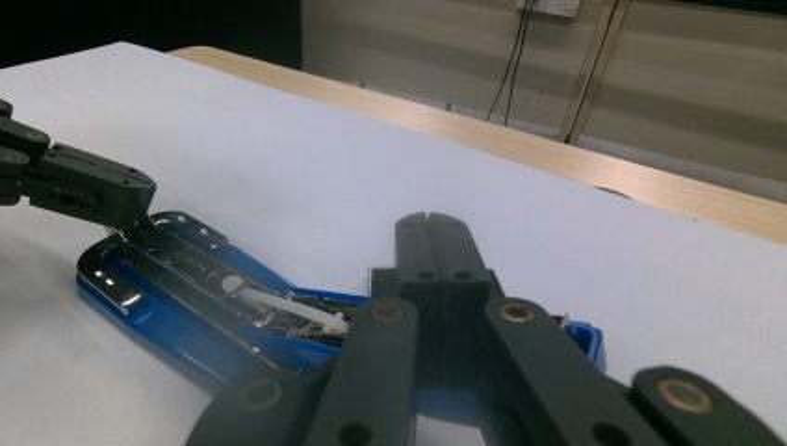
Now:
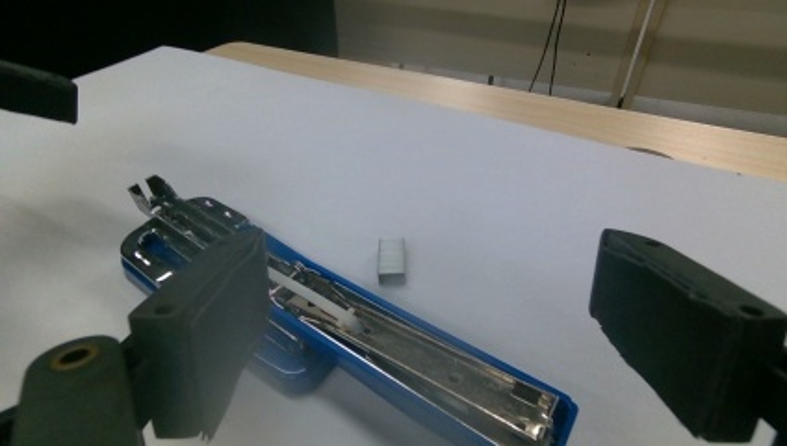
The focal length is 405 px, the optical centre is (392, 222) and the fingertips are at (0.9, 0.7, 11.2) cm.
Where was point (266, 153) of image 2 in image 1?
[242, 166]
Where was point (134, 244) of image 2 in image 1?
[95, 261]
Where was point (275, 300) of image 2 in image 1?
[269, 329]
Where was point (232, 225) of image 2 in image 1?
[210, 246]
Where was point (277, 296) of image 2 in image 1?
[271, 325]
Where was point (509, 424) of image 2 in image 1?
out of view
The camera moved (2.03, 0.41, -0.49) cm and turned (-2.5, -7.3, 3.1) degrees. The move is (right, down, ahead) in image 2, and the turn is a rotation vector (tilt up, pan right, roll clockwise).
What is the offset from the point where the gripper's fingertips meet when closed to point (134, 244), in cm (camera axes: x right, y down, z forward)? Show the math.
Same point in image 1: (95, 261)
Lens distortion: small
With the camera's turn undone = (95, 261) rotated by (2.5, 7.3, -3.1) degrees = (171, 254)
Parallax in x = 171 - 134 = 37 px
Pixels from centre = 171 - 392 = -221 px
Depth = (focal length · move right - pixels from centre · move ahead) / parallax = (405 · 2.03 - (-221) · (-0.49)) / 37 = (822.15 - 108.29) / 37 = 713.86 / 37 = 19.3 cm
Right of the camera = (x - centre x) · depth / focal length = (134 - 392) · 19.3 / 405 = -12.3 cm
Down from the camera = (y - centre y) · depth / focal length = (244 - 222) · 19.3 / 405 = 1.0 cm
From the fingertips = (right, down, depth) - fingertips = (-12.3, 1.0, 19.3) - (0.9, 0.7, 11.2) = (-13.2, 0.3, 8.1) cm
Between the fingers? no
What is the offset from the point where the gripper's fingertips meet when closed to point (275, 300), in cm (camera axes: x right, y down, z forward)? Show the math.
Same point in image 1: (269, 329)
Lens distortion: small
With the camera's turn undone = (269, 329) rotated by (2.5, 7.3, -3.1) degrees = (330, 312)
Parallax in x = 330 - 275 = 55 px
Pixels from centre = 330 - 392 = -62 px
Depth = (focal length · move right - pixels from centre · move ahead) / parallax = (405 · 2.03 - (-62) · (-0.49)) / 55 = (822.15 - 30.38) / 55 = 791.77 / 55 = 14.4 cm
Right of the camera = (x - centre x) · depth / focal length = (275 - 392) · 14.4 / 405 = -4.2 cm
Down from the camera = (y - centre y) · depth / focal length = (300 - 222) · 14.4 / 405 = 2.8 cm
From the fingertips = (right, down, depth) - fingertips = (-4.2, 2.8, 14.4) - (0.9, 0.7, 11.2) = (-5.1, 2.1, 3.2) cm
Between the fingers? no
